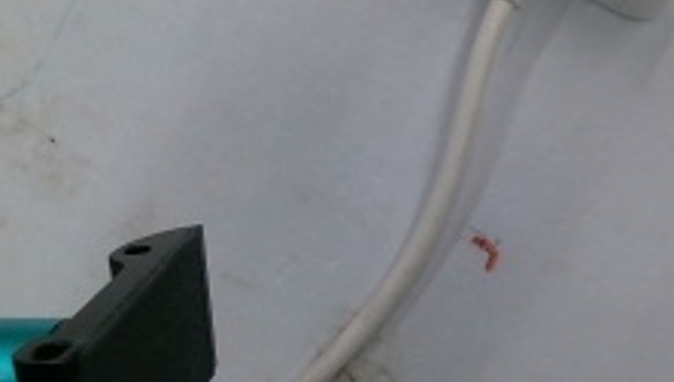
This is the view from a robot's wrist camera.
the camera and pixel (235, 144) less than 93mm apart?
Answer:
nope
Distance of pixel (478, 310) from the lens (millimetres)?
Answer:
195mm
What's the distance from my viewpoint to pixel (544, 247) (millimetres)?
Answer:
195mm
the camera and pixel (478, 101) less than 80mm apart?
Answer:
nope
